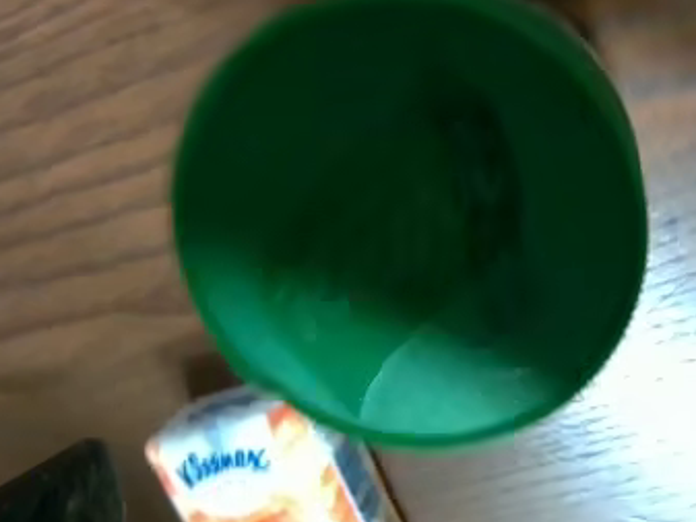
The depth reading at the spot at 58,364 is 23.4 cm.
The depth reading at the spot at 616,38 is 14.6 cm.
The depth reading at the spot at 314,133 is 9.4 cm.
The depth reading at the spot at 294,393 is 11.3 cm.
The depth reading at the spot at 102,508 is 10.1 cm.
